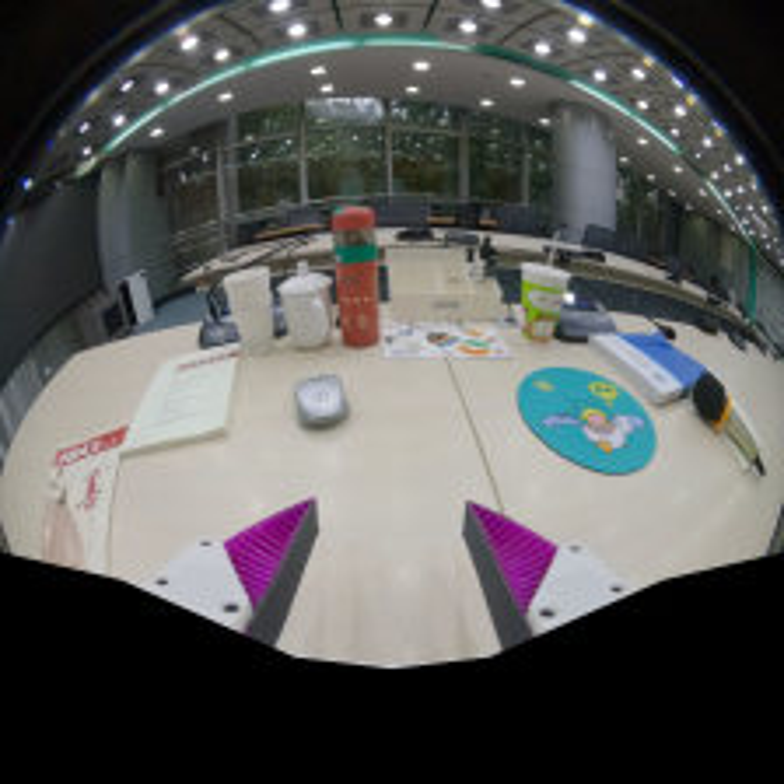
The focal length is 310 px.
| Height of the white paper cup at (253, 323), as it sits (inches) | 3.5 |
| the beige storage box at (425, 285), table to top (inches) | 4.3 |
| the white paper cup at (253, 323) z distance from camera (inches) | 17.8 |
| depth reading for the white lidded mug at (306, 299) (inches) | 17.2 |
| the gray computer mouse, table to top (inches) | 1.1 |
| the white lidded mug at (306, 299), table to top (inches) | 4.6 |
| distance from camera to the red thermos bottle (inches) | 15.5 |
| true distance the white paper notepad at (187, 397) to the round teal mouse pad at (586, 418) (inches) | 21.8 |
